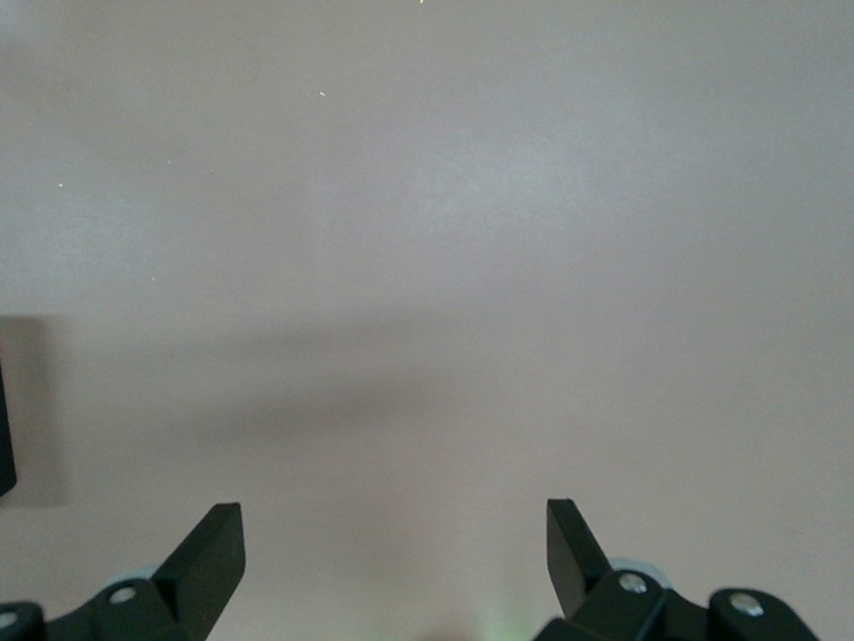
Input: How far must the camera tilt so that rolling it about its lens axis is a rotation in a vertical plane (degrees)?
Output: 81°
